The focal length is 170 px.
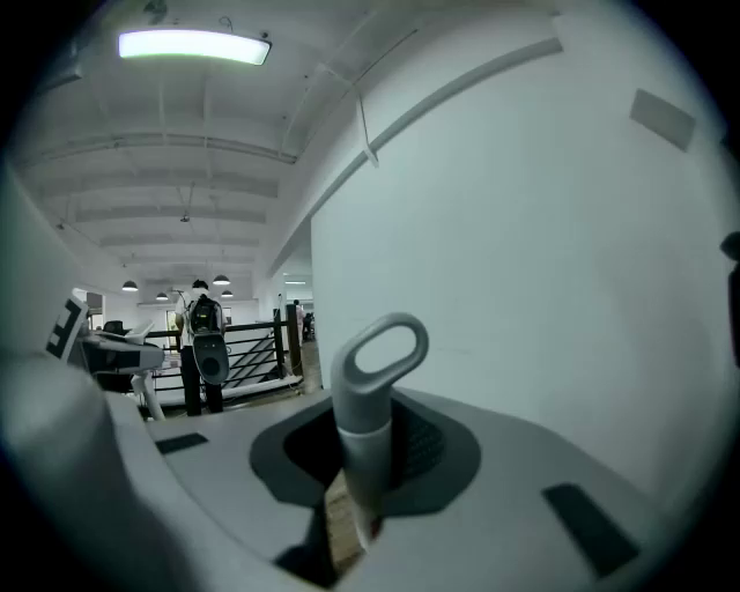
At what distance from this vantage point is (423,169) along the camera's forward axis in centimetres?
66.8

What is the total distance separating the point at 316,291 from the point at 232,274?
7014 mm

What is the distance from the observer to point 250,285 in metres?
6.665

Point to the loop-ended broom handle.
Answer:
(371, 382)

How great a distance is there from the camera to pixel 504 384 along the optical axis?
0.467m

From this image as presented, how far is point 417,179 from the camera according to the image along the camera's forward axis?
2.290 ft

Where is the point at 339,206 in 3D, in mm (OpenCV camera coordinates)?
(-233, -685, 1203)

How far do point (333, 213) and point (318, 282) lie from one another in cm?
59.2

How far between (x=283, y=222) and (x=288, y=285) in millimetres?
3427

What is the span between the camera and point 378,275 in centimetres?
91.9

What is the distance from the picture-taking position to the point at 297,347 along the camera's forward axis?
2.444 metres

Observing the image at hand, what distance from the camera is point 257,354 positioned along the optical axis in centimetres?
301.1

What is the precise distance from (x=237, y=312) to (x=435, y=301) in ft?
27.989

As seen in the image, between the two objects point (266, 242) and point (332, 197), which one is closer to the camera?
point (332, 197)

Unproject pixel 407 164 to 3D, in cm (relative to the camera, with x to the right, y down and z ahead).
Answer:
(18.1, -65.9, 73.1)

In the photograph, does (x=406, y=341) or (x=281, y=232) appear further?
(x=281, y=232)

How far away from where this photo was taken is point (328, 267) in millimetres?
1333

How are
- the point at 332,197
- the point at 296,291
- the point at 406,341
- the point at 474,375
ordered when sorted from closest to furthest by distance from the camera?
the point at 474,375 < the point at 406,341 < the point at 332,197 < the point at 296,291
